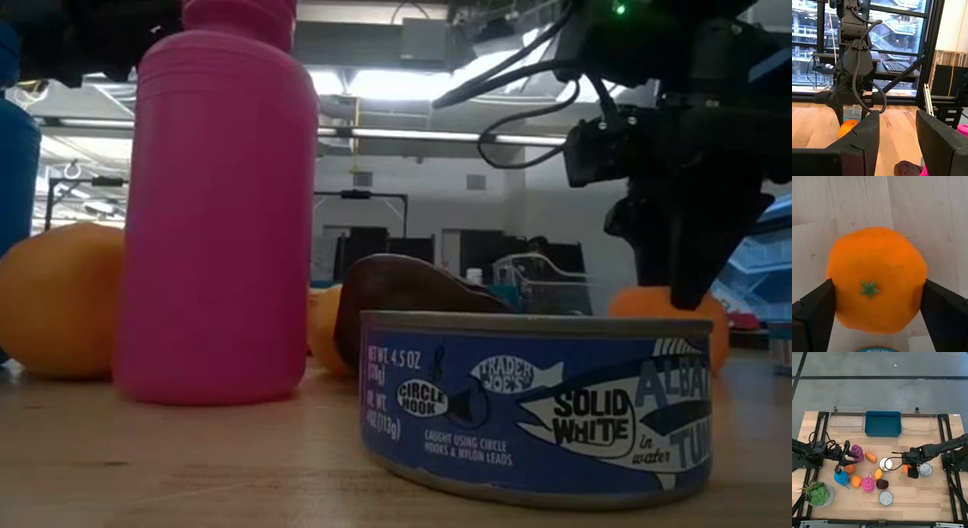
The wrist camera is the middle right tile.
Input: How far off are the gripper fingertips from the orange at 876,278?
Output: 1.9 cm
